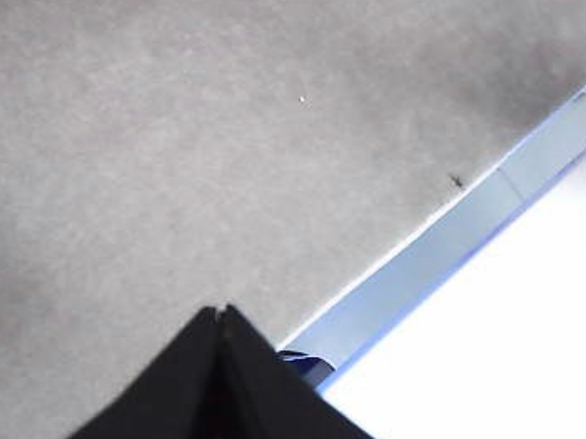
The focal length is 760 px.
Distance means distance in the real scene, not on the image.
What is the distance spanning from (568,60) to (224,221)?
26.7 centimetres

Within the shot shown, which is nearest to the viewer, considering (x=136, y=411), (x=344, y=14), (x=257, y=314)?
(x=136, y=411)

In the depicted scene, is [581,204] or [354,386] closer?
[354,386]

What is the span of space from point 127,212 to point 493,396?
8.13 inches

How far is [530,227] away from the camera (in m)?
0.448

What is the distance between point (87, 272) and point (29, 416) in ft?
0.213

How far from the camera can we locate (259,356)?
4.34 inches

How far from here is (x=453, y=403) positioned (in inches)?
15.40

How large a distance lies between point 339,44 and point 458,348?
178 mm

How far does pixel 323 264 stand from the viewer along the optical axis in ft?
1.261

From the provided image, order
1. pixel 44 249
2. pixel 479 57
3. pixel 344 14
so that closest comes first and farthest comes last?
pixel 44 249
pixel 344 14
pixel 479 57

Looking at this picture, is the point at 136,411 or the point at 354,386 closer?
the point at 136,411

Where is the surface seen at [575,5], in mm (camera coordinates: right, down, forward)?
(187, -143, 521)

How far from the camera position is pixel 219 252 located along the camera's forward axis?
1.194ft

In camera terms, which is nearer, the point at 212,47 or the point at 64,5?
the point at 64,5

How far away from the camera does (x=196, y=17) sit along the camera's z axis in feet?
1.315

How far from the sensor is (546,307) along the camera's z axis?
433 mm

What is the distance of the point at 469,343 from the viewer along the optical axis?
0.407 meters

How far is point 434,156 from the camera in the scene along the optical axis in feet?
1.426

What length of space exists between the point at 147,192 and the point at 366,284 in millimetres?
122

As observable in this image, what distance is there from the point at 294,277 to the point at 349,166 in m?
0.073

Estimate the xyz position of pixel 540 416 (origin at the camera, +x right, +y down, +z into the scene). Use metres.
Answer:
(0.125, 0.100, 0.408)

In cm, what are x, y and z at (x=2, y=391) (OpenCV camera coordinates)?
(-11.9, 7.1, 30.6)
